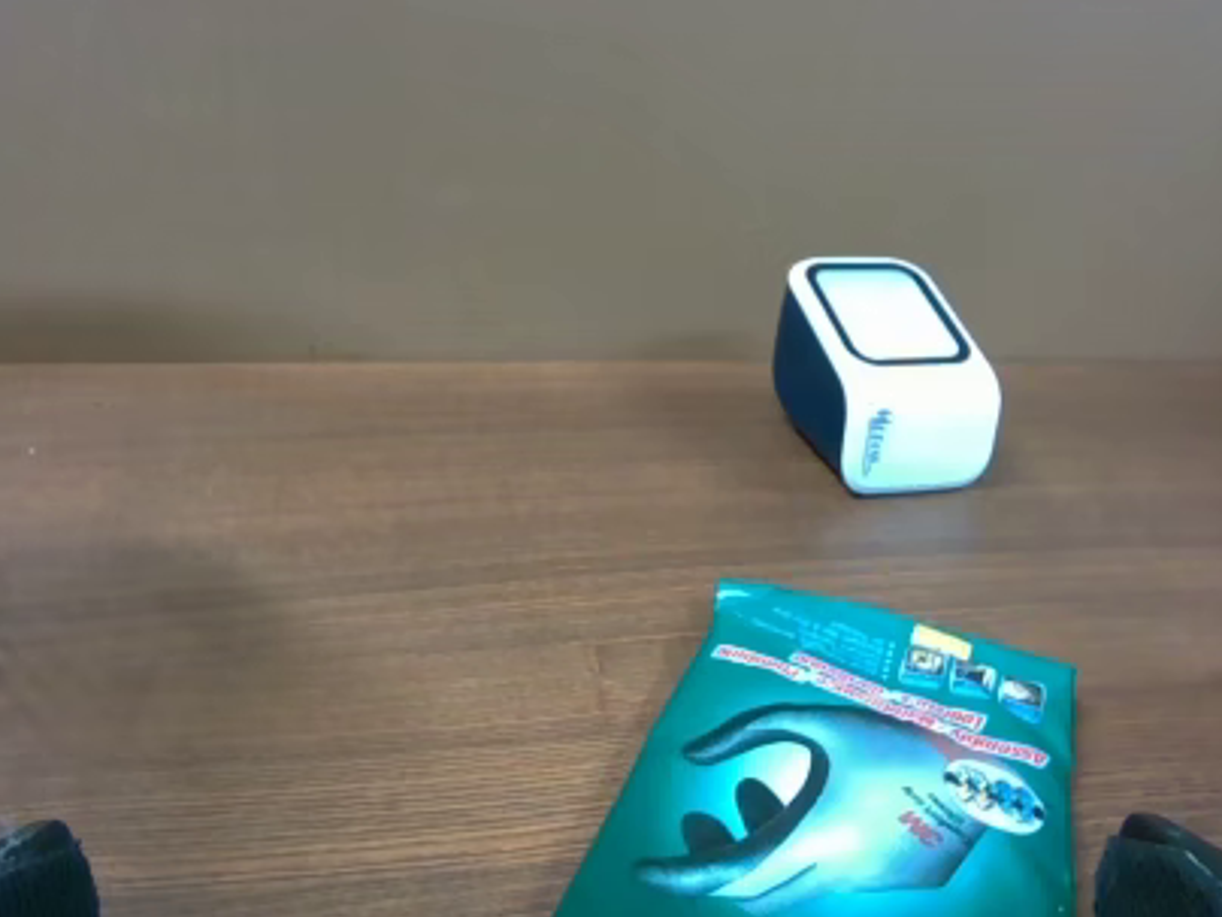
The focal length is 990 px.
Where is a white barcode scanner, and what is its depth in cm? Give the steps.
Pixel: (884, 376)
Opposite edges: (775, 376), (996, 376)
Span in the image = 996 − 775 = 221 px
True span ≈ 11.4 cm
Distance = focal length × true span / span in the image = 990 × 11.4 / 221 = 51.1 cm
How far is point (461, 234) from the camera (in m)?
0.567
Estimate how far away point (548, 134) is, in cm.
54.6
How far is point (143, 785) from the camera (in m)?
0.307
